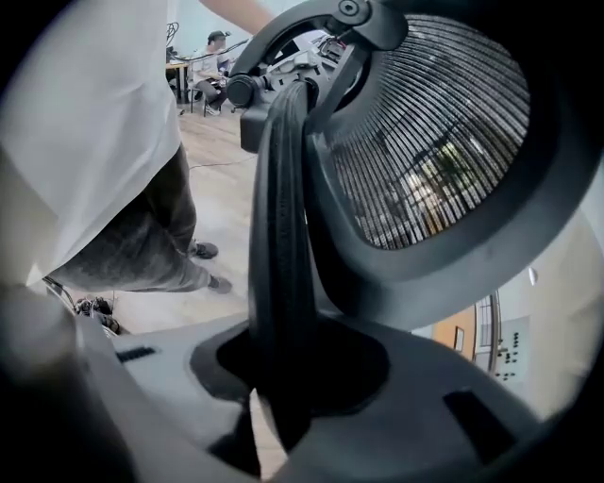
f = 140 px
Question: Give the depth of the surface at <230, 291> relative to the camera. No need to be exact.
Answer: Roughly 93 cm from the viewpoint.

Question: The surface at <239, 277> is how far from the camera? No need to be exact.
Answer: Maybe 99 cm.

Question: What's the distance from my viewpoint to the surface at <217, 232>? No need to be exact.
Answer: It's about 106 cm away.

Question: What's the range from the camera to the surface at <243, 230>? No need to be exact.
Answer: 114 cm from the camera.

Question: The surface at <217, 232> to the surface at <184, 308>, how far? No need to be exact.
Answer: Straight line: 62 cm.

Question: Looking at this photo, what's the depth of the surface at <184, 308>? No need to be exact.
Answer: It's 76 cm away.

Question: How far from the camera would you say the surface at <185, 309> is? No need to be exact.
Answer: The depth is 76 cm.

